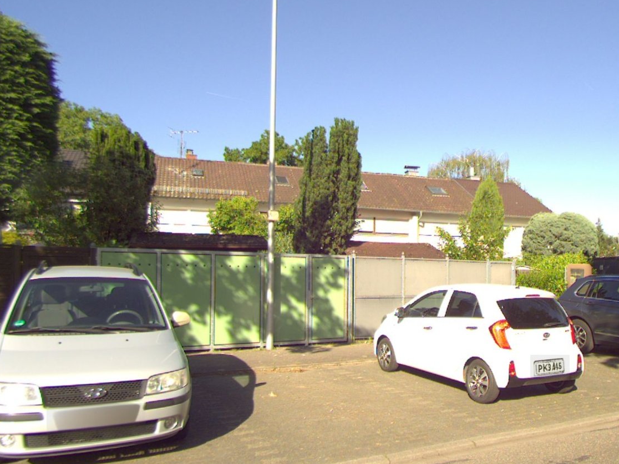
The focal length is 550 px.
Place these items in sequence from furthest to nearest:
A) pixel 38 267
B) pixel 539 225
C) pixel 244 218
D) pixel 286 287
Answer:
pixel 539 225, pixel 244 218, pixel 286 287, pixel 38 267

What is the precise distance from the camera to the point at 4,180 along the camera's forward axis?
590 inches

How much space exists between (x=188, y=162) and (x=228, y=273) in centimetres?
2465

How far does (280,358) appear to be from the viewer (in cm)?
1034

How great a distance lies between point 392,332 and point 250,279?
11.7 feet

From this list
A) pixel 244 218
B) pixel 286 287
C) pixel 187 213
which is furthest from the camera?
pixel 187 213

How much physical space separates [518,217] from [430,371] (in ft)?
97.3

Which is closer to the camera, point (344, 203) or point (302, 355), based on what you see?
point (302, 355)

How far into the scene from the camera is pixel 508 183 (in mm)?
39752

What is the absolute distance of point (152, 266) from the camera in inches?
410

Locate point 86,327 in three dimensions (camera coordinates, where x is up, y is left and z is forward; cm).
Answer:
(-120, 286, 742)

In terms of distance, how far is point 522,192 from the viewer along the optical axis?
3839 cm

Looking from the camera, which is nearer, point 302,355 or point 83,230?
point 302,355

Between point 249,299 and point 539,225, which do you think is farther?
point 539,225

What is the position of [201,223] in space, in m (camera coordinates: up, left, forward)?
(0.43, 5.73, 30.23)

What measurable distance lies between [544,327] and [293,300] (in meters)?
5.85

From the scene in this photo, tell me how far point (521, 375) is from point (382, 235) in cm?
2622

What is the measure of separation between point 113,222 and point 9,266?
2.95 m

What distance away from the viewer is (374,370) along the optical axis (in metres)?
9.54

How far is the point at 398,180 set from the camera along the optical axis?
121 ft

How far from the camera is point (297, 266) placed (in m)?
11.6

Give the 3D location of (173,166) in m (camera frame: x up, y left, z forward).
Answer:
(3.68, 7.89, 33.55)

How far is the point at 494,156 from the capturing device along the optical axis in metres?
45.6
